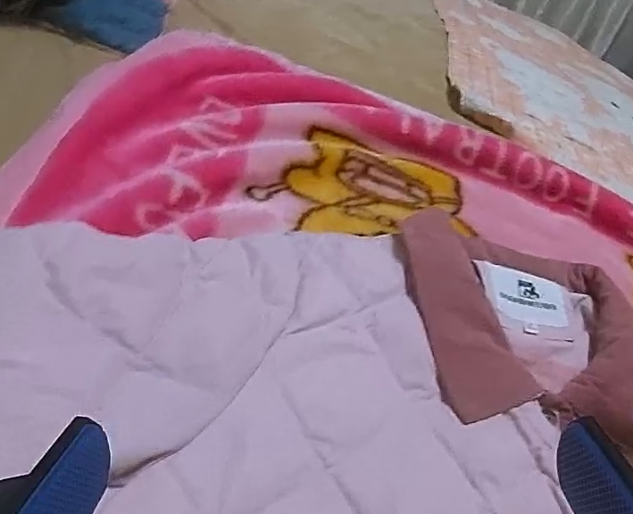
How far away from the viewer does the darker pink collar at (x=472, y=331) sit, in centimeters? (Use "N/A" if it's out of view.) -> 36.0 centimetres.
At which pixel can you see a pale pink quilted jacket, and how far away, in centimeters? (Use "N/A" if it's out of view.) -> (x=294, y=509), 24.4 centimetres
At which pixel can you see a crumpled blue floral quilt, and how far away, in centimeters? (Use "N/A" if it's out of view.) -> N/A
